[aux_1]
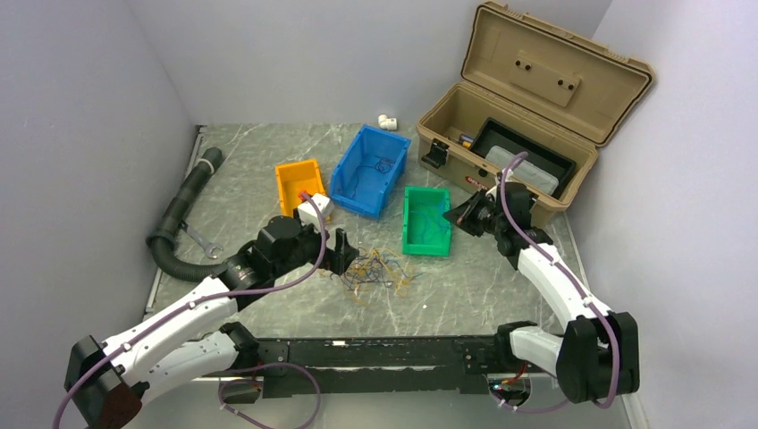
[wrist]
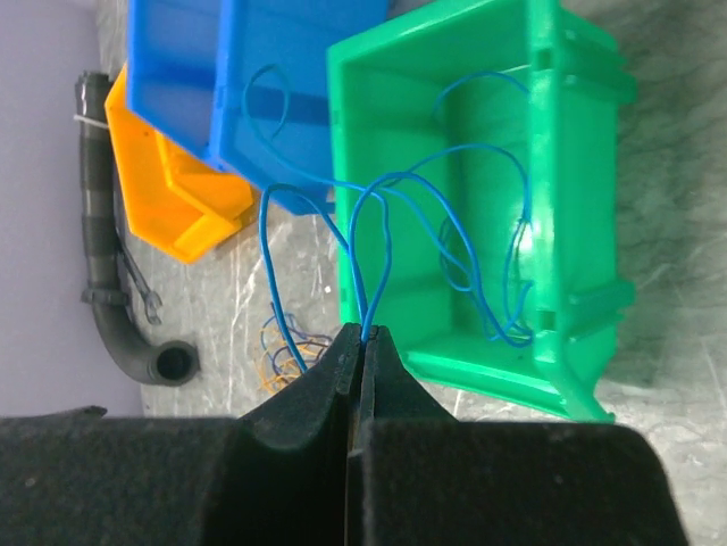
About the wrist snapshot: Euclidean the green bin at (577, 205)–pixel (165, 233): 43.1 centimetres
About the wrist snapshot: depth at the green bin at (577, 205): 17.8 centimetres
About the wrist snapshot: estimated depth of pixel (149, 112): 37.2 centimetres
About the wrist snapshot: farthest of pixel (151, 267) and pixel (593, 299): pixel (151, 267)
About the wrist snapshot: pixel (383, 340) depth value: 12.4 centimetres
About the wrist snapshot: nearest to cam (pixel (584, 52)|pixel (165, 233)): pixel (584, 52)
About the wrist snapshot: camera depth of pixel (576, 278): 17.6 centimetres
